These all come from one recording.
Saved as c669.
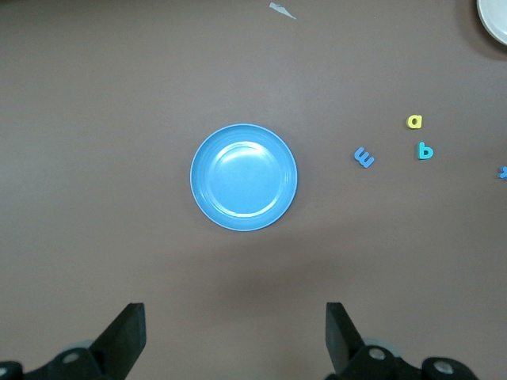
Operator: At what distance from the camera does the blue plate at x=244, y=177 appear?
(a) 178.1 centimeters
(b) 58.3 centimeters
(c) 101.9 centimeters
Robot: b
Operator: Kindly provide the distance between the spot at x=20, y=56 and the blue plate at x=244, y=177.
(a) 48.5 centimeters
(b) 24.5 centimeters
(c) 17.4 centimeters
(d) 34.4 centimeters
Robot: a
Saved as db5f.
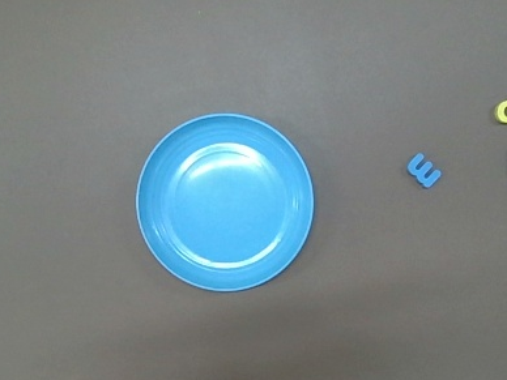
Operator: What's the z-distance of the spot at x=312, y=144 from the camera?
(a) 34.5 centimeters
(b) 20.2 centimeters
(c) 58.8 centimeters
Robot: c
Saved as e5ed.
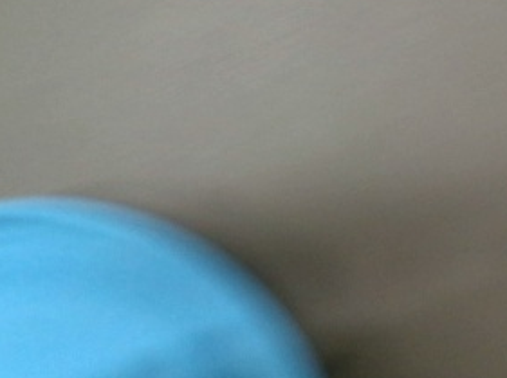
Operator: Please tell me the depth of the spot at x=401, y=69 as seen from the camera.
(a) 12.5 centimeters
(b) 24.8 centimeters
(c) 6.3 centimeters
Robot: b
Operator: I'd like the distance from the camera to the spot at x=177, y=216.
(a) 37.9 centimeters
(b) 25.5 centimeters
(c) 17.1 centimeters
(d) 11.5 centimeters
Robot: b
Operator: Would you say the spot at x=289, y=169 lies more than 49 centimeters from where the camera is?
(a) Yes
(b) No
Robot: b
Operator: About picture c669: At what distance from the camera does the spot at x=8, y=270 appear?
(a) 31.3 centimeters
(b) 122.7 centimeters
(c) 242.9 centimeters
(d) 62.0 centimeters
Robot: d
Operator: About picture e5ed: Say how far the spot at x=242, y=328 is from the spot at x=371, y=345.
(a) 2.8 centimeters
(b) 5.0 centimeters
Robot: b
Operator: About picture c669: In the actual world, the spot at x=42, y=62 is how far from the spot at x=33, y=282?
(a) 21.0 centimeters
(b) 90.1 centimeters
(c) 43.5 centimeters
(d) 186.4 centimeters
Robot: c
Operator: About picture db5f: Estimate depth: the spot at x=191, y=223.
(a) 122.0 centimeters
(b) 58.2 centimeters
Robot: b
